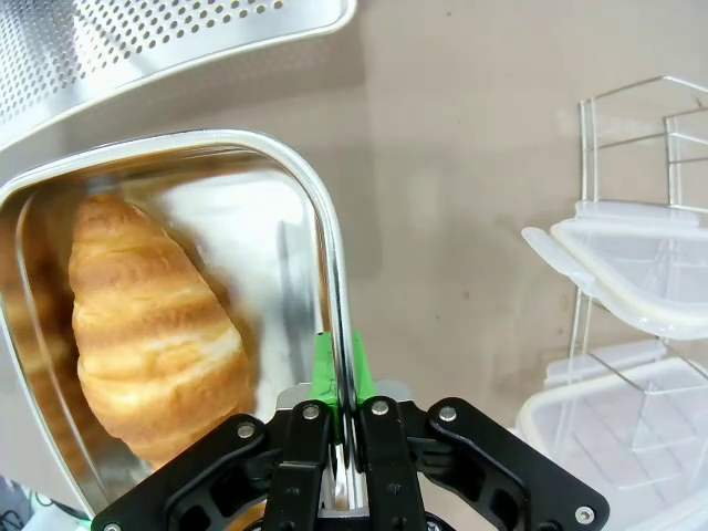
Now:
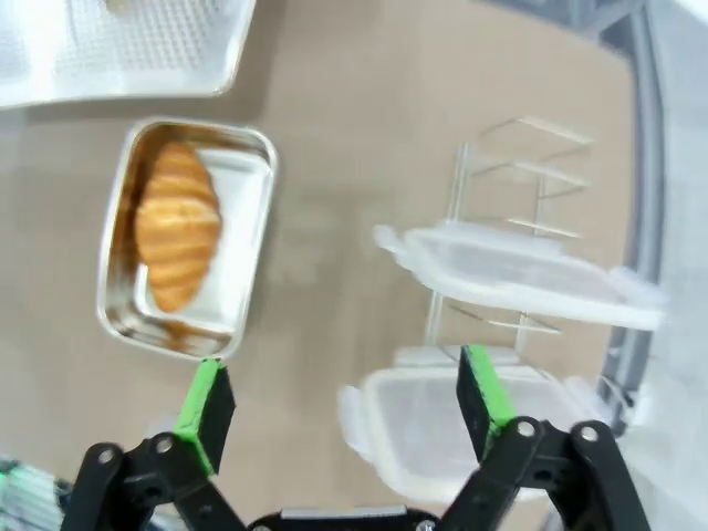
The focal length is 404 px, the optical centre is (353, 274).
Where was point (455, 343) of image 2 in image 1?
[601, 345]
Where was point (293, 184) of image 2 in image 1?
[397, 183]
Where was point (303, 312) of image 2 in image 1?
[431, 336]
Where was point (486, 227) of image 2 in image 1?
[623, 204]
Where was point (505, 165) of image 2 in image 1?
[632, 128]
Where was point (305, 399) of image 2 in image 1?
hidden
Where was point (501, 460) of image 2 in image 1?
on the gripper
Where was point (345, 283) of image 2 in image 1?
[477, 295]
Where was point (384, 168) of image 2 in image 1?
[504, 149]
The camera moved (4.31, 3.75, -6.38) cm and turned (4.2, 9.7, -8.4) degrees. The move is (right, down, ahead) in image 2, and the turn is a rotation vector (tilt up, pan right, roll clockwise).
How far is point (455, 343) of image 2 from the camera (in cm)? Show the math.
Match in image 1: (601, 345)
Lens distortion: too large to triangulate
Depth ≈ 36.2 cm
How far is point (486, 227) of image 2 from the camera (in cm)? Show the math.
Match in image 1: (623, 204)
Lens distortion: too large to triangulate
Depth ≈ 35.3 cm
